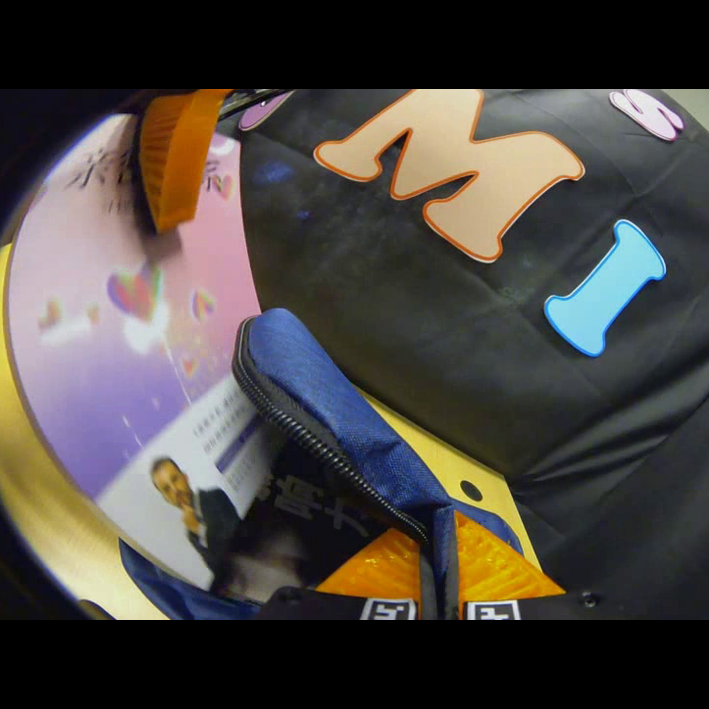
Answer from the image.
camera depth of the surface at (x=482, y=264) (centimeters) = 47.5
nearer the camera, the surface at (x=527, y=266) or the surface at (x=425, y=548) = surface at (x=425, y=548)
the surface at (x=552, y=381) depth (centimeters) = 51.2
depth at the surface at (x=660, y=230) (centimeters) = 35.9
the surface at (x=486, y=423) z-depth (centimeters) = 57.9
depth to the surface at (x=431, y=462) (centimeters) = 54.2
